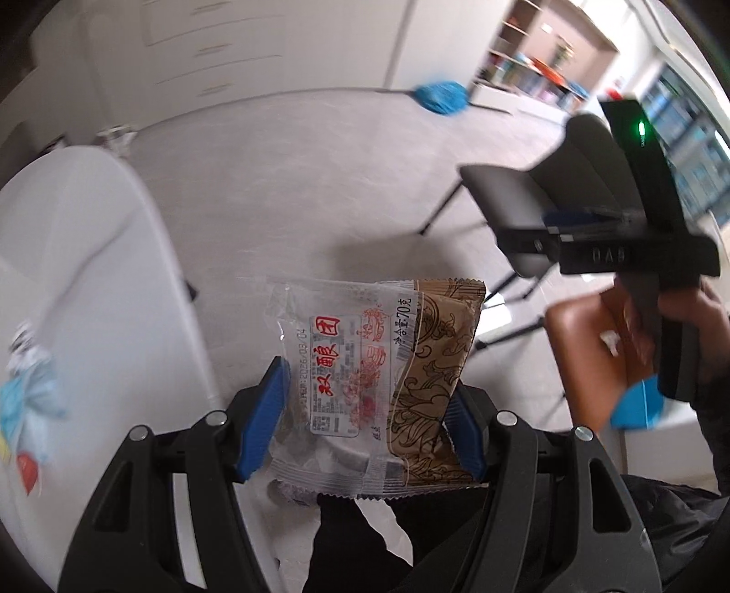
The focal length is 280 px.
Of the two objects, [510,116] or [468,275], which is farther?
[510,116]

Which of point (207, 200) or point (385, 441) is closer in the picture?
point (385, 441)

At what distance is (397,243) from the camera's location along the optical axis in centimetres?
118.9

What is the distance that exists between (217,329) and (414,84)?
2147 mm

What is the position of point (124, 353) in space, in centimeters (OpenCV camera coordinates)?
(-20.7, 4.9, 17.8)

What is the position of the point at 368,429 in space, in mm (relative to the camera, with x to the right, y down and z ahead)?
(3, 51, 100)

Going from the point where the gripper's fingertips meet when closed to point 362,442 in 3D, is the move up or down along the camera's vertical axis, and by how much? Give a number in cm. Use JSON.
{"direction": "down", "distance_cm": 2.3}

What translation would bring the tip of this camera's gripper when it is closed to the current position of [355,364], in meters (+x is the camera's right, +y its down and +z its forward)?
(-0.001, -0.011, -0.031)

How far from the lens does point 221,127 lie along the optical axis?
51.69 inches

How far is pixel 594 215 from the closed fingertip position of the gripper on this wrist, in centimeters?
23.1

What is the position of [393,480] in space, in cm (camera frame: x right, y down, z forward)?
(1.4, 7.6, 9.8)

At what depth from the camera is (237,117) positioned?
1368 millimetres

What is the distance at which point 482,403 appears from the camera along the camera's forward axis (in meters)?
0.083

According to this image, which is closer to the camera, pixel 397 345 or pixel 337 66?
pixel 397 345

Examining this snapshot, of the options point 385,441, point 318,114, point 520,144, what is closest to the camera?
point 385,441

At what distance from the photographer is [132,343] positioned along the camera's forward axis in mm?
183

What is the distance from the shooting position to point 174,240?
1011mm

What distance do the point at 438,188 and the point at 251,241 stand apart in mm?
980

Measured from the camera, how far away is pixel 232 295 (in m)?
0.975

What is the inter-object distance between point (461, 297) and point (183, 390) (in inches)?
8.25

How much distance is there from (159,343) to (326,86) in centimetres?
203.1

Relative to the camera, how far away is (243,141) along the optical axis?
1.287 meters

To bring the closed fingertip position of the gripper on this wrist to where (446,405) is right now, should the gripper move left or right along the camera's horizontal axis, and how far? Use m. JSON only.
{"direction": "right", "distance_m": 0.031}

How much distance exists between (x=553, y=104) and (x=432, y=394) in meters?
3.760

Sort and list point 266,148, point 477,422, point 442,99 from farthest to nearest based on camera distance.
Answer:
point 442,99
point 266,148
point 477,422

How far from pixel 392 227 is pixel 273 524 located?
1.289 meters

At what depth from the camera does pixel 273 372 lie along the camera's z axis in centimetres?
10.0
